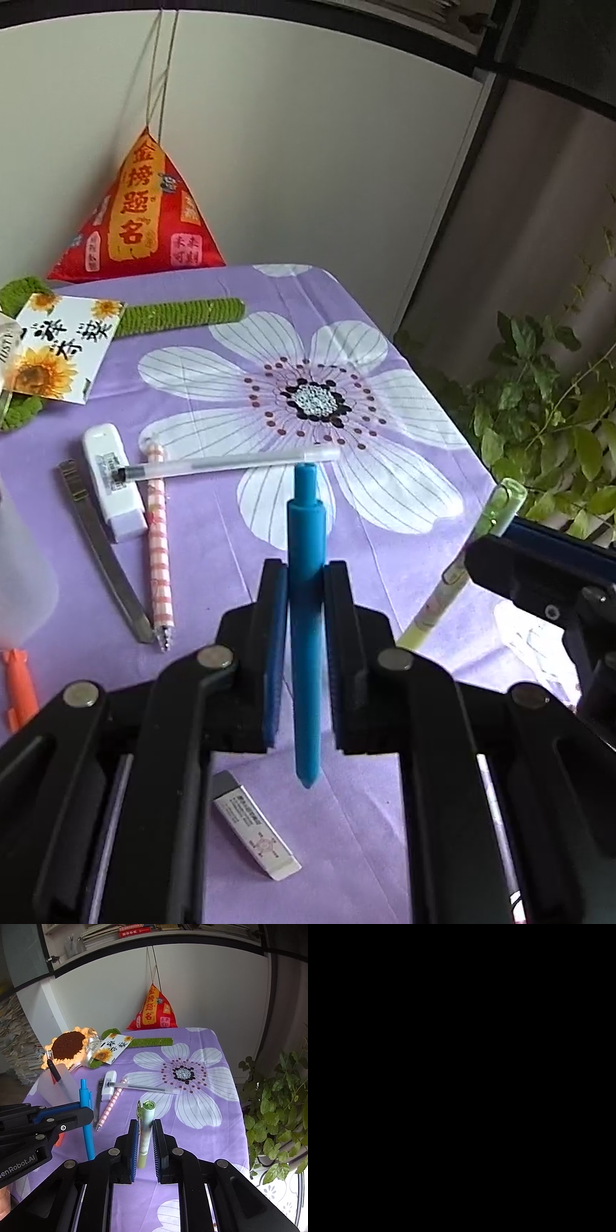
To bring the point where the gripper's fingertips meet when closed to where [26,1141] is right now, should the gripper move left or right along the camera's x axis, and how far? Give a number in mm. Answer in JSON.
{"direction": "left", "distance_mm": 77}

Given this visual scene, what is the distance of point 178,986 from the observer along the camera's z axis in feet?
1.724

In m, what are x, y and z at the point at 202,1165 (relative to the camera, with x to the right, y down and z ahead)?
(0.028, 0.048, 0.068)

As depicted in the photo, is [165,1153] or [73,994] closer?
[165,1153]

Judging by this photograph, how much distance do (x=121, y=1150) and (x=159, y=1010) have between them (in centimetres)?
49.7

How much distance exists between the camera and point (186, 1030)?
0.443 metres

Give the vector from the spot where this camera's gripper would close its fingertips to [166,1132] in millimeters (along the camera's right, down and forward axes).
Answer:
(28, 44, 99)

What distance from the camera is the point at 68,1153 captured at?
0.208m

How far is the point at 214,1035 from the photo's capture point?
1.345 feet

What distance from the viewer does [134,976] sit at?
50.6 centimetres

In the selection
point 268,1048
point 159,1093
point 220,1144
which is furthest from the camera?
point 268,1048

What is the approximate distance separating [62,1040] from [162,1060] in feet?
1.005

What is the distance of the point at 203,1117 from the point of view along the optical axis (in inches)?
9.22

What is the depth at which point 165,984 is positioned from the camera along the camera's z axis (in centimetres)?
52.5

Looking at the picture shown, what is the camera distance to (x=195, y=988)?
0.525 meters

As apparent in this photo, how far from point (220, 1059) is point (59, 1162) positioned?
0.411 m

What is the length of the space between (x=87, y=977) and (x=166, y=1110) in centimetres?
66.0

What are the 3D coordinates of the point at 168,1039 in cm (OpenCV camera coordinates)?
(4.1, -10.3, 38.5)

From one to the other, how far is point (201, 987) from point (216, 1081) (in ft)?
1.522

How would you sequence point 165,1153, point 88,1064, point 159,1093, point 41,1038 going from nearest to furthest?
point 165,1153 < point 159,1093 < point 88,1064 < point 41,1038

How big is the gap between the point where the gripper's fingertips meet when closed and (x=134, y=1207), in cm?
13.9

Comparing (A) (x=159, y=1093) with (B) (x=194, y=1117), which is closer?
(B) (x=194, y=1117)

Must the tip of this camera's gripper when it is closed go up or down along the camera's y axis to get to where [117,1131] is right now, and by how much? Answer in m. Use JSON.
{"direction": "down", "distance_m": 0.050}

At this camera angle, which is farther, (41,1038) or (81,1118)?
(41,1038)

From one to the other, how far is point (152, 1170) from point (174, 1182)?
0.464 ft

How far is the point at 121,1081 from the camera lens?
31.2 cm

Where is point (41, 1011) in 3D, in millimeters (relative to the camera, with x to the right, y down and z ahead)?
(-592, -371, 548)
